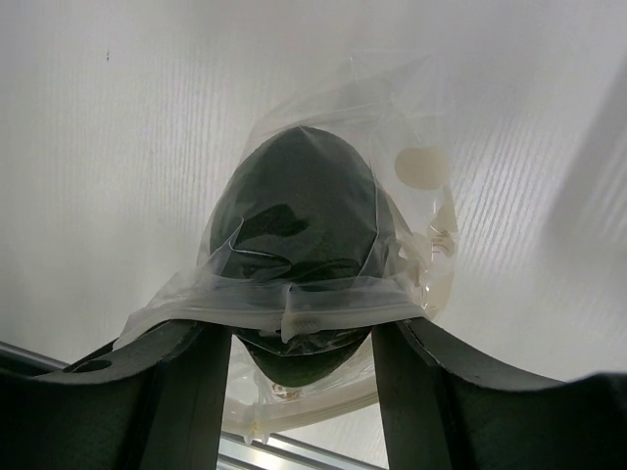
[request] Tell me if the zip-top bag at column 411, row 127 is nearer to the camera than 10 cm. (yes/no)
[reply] No
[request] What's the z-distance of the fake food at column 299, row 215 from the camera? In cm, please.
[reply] I'd say 11.4 cm.
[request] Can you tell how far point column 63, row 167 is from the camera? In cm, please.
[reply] That's 28.8 cm.
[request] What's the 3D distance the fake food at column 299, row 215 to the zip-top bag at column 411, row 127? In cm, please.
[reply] Roughly 14.6 cm in a straight line.
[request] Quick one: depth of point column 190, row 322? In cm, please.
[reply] 10.6 cm or so.
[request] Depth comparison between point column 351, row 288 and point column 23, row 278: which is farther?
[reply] Point column 23, row 278 is the farther one.
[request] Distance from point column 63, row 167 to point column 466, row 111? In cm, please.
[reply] About 28.8 cm apart.
